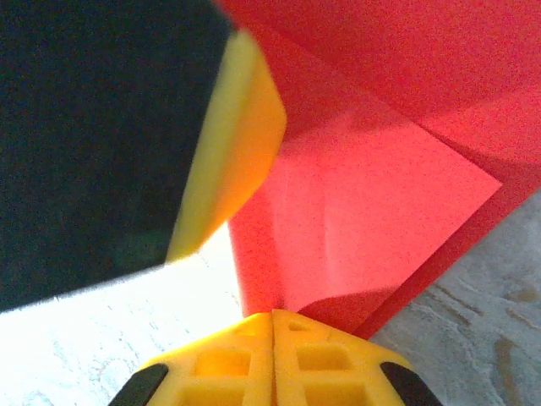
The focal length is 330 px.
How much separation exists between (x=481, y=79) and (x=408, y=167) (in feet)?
0.07

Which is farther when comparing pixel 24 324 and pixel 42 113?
pixel 24 324

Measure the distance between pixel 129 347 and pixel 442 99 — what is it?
13.1 centimetres

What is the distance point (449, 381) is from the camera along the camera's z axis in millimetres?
77

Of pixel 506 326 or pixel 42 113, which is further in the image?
pixel 506 326

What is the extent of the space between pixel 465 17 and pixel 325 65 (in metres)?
0.03

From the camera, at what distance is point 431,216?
0.07 meters

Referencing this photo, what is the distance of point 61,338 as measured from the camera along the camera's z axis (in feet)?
0.47

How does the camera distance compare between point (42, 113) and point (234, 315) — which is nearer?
point (42, 113)

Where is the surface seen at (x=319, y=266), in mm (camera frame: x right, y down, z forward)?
(12, 16, 85)

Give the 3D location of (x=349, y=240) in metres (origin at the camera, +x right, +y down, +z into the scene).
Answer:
(0.019, 0.009, 0.080)

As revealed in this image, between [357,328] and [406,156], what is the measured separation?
44 mm

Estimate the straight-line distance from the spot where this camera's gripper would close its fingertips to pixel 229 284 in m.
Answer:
0.02

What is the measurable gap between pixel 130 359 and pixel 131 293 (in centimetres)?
2.8

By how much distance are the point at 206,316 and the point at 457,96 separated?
0.301 ft

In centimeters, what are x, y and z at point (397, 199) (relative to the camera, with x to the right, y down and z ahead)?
(2.8, -0.1, 7.4)

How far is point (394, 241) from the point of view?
0.08 meters

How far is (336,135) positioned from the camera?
7.8cm

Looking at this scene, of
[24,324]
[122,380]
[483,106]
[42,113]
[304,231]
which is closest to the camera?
[42,113]

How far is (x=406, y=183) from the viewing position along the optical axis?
7.3cm

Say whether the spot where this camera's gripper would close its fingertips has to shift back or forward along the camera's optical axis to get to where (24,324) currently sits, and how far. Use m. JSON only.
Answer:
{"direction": "forward", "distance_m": 0.063}

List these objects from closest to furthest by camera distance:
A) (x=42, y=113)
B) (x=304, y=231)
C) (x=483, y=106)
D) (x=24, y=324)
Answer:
1. (x=42, y=113)
2. (x=483, y=106)
3. (x=304, y=231)
4. (x=24, y=324)

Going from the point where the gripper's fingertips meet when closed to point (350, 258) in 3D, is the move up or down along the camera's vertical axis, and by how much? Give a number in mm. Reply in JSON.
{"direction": "up", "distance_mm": 22}

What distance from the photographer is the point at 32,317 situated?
152 mm

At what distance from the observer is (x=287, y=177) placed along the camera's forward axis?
0.09 meters

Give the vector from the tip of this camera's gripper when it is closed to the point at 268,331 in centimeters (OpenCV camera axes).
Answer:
(-0.2, -0.5, -1.6)

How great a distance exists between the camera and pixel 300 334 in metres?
0.08
